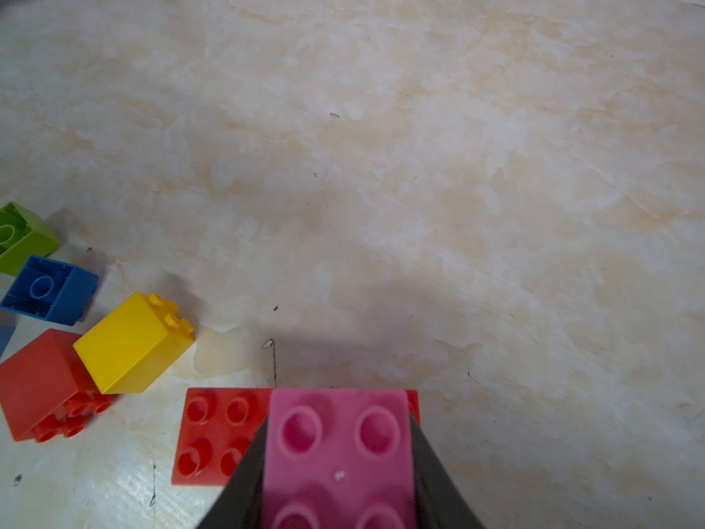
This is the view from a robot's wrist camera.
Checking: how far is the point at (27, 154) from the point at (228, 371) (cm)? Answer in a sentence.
My estimate is 23.9 centimeters.
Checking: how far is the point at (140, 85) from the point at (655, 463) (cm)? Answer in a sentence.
My estimate is 43.9 centimeters.
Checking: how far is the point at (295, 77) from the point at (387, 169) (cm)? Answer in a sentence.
My estimate is 12.1 centimeters.
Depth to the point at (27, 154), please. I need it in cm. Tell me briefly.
About 22.3 centimeters.
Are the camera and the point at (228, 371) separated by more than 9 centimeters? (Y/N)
Y
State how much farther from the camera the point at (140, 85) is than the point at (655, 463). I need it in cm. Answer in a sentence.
The point at (140, 85) is 7.9 centimeters farther back.
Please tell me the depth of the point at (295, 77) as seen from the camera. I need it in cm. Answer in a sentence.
It's roughly 26.0 centimeters from the lens.
